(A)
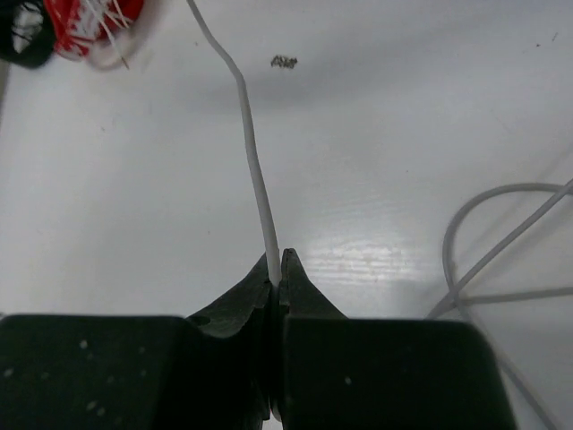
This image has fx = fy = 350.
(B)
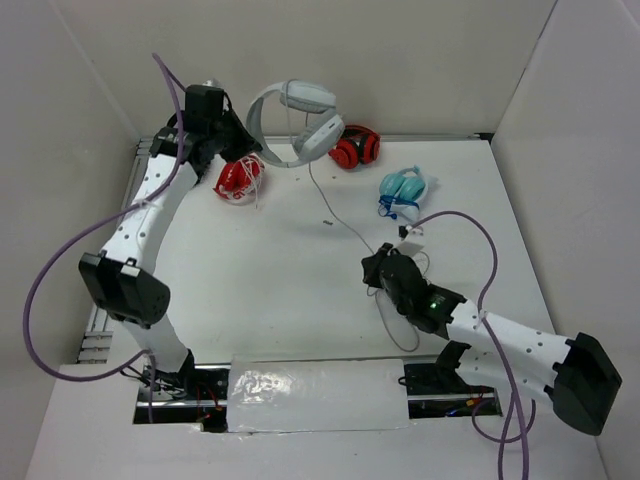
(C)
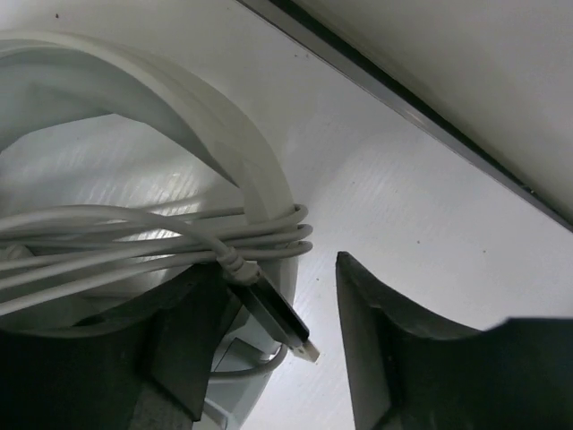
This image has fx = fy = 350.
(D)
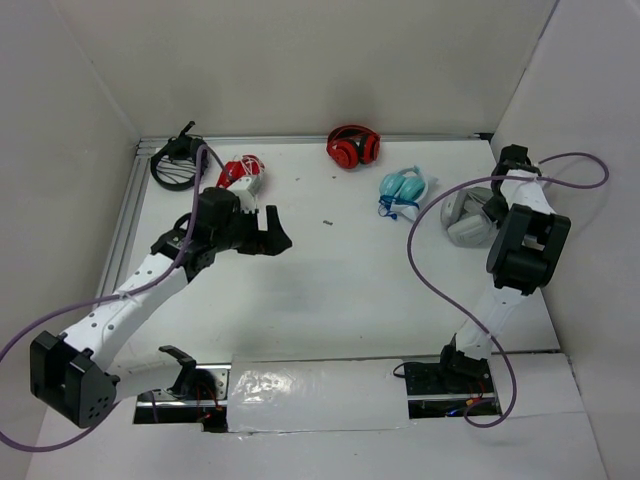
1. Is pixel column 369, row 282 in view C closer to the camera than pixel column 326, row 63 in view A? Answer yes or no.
Yes
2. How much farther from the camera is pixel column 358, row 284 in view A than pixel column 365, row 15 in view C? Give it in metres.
0.08
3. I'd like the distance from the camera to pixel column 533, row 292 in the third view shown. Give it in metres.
0.26
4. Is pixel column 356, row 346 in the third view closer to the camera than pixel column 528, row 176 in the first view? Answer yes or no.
Yes
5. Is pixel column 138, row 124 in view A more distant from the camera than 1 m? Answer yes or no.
No
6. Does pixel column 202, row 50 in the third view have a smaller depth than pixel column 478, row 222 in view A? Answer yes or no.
Yes
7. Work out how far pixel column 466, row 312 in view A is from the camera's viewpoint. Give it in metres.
0.22
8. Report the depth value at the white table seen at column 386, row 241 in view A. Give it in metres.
0.25
